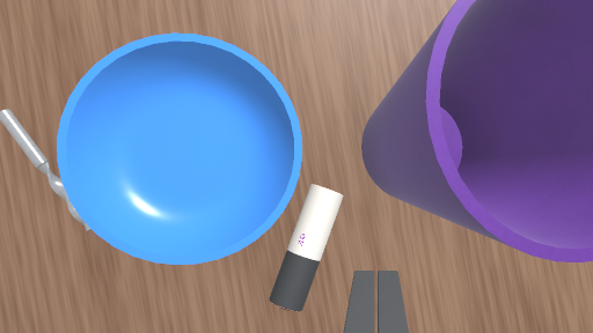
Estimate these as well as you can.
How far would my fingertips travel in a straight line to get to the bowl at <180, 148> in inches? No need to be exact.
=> 4 in
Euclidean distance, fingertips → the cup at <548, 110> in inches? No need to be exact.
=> 3 in
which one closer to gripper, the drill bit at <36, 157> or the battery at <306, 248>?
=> the battery
